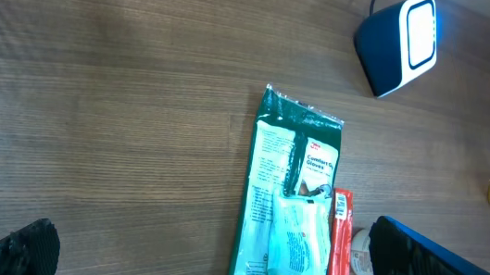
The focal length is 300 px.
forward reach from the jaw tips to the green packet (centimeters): 26.2
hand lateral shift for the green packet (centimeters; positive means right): 10.2
